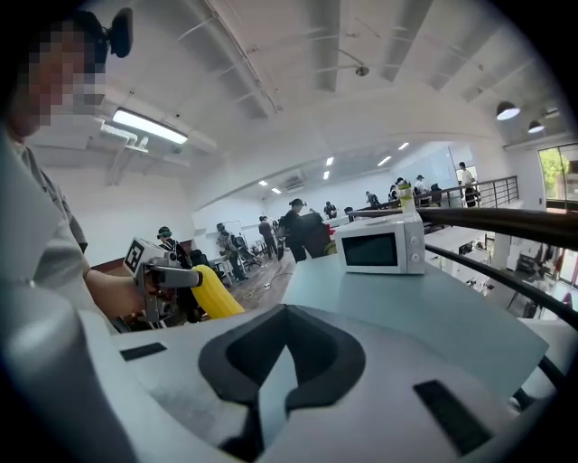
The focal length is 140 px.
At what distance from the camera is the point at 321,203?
19.895ft

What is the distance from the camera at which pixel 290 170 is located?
248.4 centimetres

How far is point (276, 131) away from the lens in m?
2.26

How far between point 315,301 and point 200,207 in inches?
132.47

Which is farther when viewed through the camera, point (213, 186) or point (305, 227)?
point (213, 186)

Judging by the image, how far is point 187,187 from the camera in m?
2.86

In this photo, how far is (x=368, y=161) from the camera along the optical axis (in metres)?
5.06

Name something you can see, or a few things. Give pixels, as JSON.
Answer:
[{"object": "cob", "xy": [214, 292]}]

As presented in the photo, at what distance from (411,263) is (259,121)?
323.0 cm

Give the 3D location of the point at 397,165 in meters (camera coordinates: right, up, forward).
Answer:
(4.929, 3.192, 4.931)

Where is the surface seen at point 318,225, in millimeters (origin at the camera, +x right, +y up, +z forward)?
(319, 111, 1545)

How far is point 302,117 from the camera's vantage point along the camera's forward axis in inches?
83.58

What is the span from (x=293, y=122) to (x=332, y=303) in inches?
115.91

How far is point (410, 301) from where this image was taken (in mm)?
364

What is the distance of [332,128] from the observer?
2.08m

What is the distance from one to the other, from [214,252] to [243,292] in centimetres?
154.4

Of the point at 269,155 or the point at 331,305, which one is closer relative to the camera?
the point at 331,305

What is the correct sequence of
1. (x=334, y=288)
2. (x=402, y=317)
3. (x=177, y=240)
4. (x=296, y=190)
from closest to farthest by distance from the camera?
(x=402, y=317)
(x=334, y=288)
(x=177, y=240)
(x=296, y=190)
